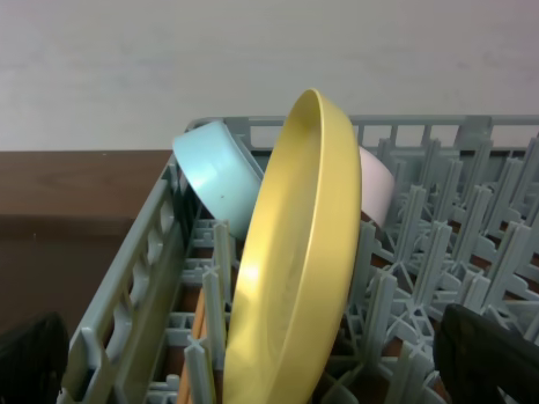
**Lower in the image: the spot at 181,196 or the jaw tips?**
In the image, the jaw tips appear lower than the spot at 181,196.

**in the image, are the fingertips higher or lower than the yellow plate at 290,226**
In the image, the fingertips appear lower than the yellow plate at 290,226.

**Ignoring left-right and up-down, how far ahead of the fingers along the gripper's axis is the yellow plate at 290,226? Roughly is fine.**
16 cm or so.

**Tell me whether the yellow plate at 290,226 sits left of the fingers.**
no

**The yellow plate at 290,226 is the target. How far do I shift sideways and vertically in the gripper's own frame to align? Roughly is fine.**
It's 3 cm to the right and 5 cm down.

